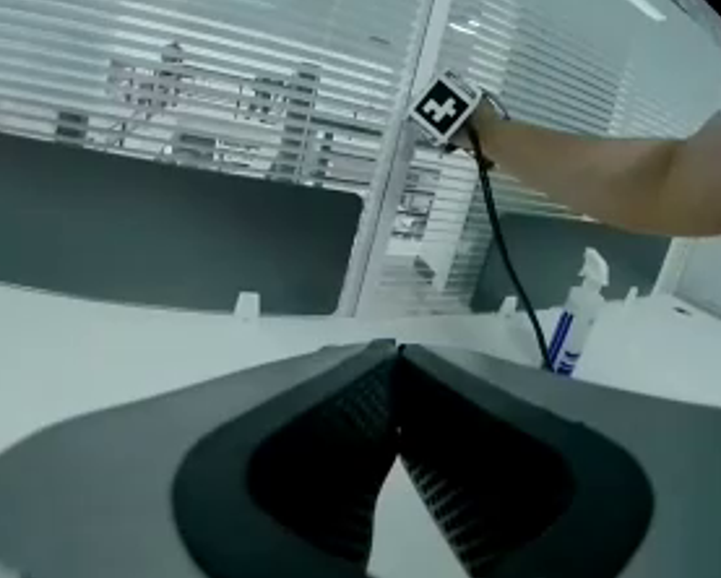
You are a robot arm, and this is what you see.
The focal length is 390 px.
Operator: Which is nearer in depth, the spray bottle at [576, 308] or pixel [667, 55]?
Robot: spray bottle at [576, 308]
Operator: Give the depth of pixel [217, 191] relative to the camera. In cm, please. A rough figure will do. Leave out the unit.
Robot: 58
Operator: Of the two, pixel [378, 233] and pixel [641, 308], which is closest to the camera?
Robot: pixel [378, 233]
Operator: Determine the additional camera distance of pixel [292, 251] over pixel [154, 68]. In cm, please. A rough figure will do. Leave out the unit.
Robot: 19
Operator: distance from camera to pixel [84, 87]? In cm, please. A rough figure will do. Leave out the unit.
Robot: 47
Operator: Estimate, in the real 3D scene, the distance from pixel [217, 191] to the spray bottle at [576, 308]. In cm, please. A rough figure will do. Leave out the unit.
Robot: 63
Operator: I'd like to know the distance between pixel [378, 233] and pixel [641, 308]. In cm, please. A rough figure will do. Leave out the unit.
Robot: 93
